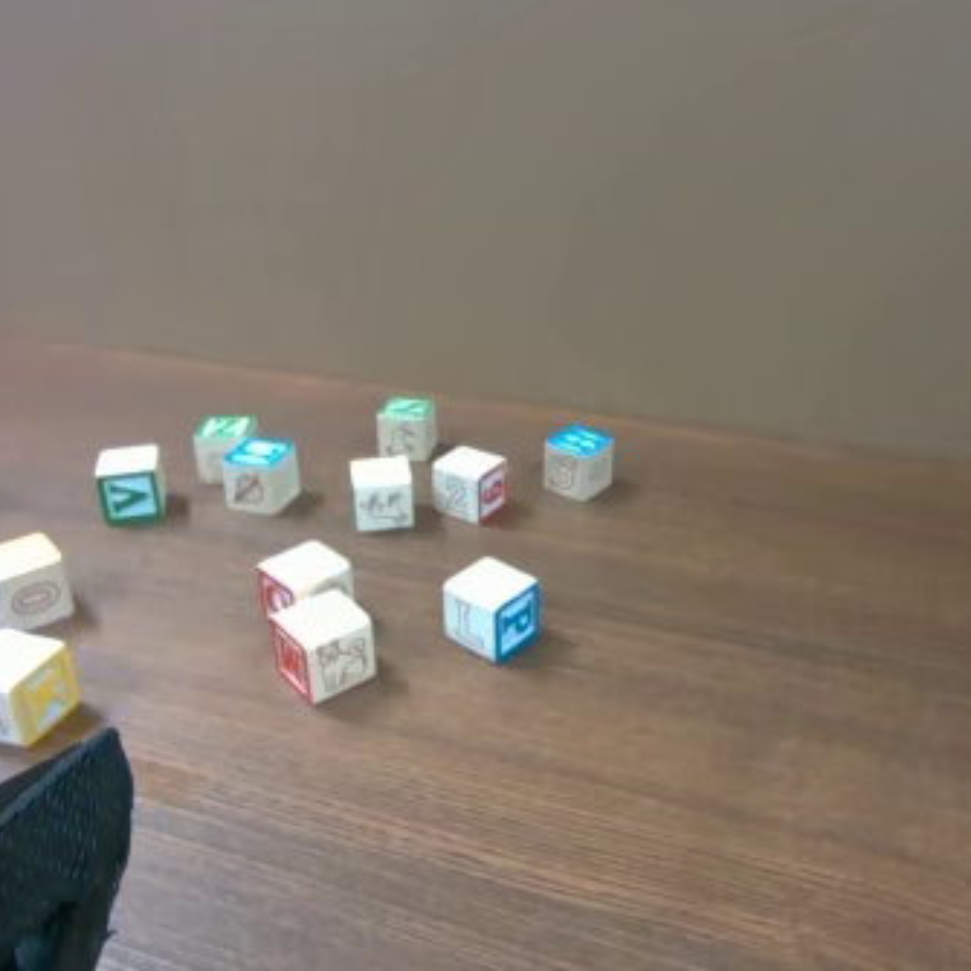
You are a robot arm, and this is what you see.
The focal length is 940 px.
With zero at the image's left edge, would a horizontal ruler reading at the blue-faced cube at x=494, y=595 exceed one at the pale cube at x=10, y=679?

Yes.

If the pale cube at x=10, y=679 tows the blue-faced cube at x=494, y=595 behind it, which way is the pair heading in the image, left or right?

Left.

